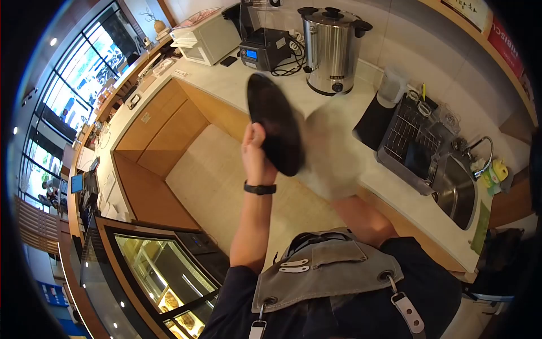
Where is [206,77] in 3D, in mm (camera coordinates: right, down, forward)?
(-508, -661, 1032)

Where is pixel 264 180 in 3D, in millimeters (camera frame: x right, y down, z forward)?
(-26, 20, 353)

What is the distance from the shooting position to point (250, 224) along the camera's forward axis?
36.1 centimetres

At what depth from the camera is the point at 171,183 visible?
180.4cm

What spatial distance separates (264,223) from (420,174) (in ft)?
2.137

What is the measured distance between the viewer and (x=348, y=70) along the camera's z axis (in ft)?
2.227

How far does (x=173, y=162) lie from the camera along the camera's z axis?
183.4 cm

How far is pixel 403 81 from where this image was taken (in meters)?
0.534

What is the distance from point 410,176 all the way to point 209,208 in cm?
167.6

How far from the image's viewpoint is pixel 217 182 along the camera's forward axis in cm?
168.8

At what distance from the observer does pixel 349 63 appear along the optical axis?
63.9 centimetres

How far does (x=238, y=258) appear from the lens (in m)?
0.366

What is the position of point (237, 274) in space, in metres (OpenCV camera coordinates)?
(-0.097, 0.246, 0.351)

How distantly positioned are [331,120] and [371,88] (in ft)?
2.484

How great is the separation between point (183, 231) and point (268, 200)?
1195 millimetres

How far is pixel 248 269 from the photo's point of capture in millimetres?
359

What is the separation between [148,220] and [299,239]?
1372 millimetres
